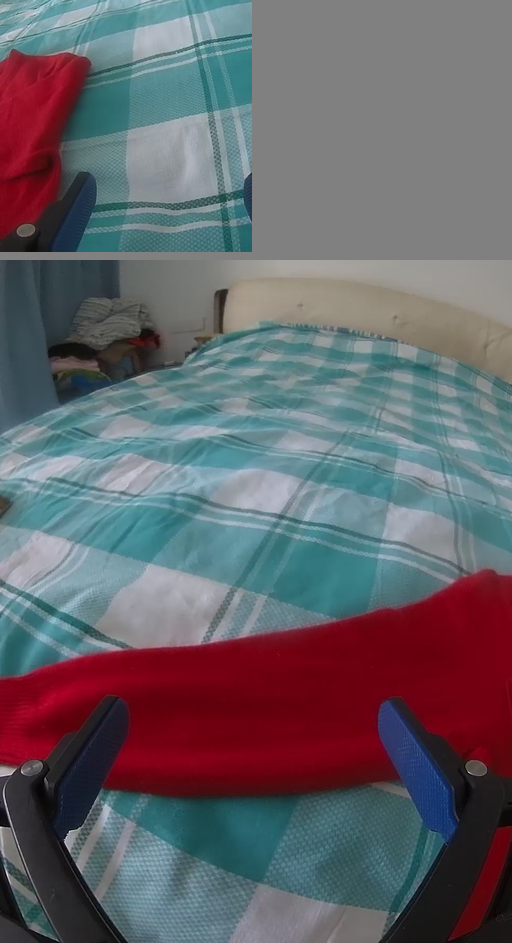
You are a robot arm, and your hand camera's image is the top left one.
**Question:** Is distance camera to the bed @ (251, 70) smaller than 50 centimeters?
a: Yes
b: No
**Answer:** a

**Question:** For this image, determine the depth of pixel (161, 191).
a: 81 centimeters
b: 20 centimeters
c: 41 centimeters
**Answer:** b

**Question:** camera to pixel (226, 63) distance pls
a: 25 centimeters
b: 13 centimeters
**Answer:** a

**Question:** Could you check which is nearer to the camera, pixel (170, 146) or pixel (176, 44)?
a: pixel (170, 146)
b: pixel (176, 44)
**Answer:** a

**Question:** Estimate the camera's range to pixel (93, 247).
a: 10 centimeters
b: 19 centimeters
**Answer:** b

**Question:** Determine whether pixel (147, 135) is positioned at a distance of less than 50 centimeters from the camera.
a: Yes
b: No
**Answer:** a

